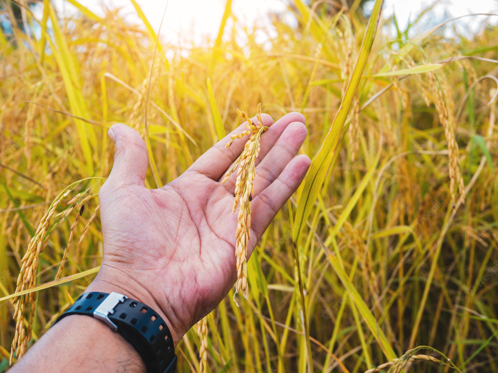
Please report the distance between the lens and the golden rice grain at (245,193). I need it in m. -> 0.223
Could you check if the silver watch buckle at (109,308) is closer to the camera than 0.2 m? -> no
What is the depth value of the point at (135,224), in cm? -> 30.1
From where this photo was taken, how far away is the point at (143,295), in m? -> 0.285
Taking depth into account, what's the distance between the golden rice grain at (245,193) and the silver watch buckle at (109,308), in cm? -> 13.5
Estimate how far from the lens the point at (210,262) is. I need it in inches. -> 12.0
